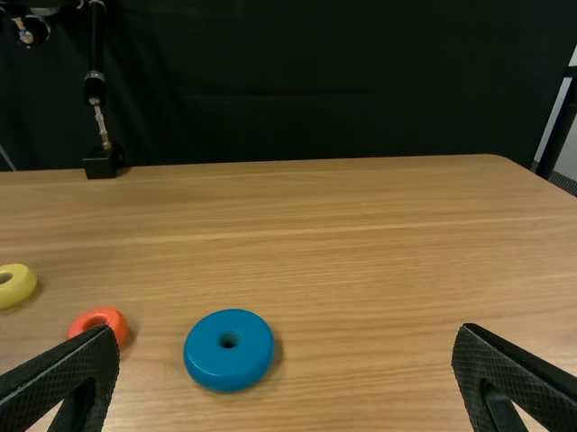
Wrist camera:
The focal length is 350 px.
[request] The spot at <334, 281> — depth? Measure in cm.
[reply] approx. 34.6 centimeters
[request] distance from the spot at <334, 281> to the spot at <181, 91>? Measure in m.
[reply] approx. 0.497 meters
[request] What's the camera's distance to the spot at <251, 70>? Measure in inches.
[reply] approx. 25.4 inches
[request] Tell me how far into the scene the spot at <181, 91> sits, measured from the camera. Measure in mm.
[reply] approx. 657 millimeters
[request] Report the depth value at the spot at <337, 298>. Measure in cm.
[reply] approx. 32.6 centimeters
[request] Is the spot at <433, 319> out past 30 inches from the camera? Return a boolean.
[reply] false
